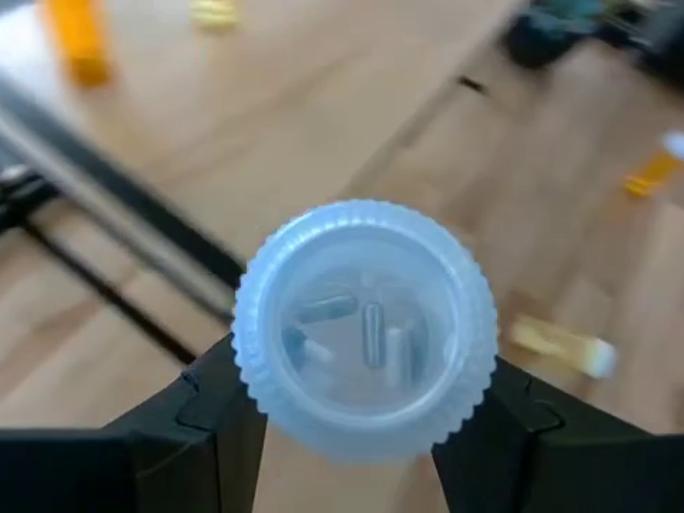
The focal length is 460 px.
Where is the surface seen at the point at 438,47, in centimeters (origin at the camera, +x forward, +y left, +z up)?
(28.2, -5.7, 12.5)

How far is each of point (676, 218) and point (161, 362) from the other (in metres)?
0.485

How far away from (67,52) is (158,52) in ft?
0.161

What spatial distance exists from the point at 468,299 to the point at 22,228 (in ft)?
1.189

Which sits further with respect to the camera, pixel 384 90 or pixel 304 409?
pixel 384 90

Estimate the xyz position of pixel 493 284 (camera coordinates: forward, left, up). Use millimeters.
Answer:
(387, -123, -23)

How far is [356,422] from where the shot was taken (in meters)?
0.065

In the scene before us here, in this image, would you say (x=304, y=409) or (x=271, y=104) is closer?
(x=304, y=409)

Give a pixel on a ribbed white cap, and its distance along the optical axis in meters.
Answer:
(366,331), 0.073 meters

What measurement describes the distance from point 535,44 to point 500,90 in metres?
0.053

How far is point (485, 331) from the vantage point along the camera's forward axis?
70 mm

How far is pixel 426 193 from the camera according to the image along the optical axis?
0.419 m

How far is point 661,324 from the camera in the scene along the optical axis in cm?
40.1

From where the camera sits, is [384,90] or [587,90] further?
[587,90]

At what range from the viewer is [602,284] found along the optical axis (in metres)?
0.409

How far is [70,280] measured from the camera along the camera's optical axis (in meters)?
0.314

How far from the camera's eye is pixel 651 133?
0.526m

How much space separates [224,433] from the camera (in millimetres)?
57
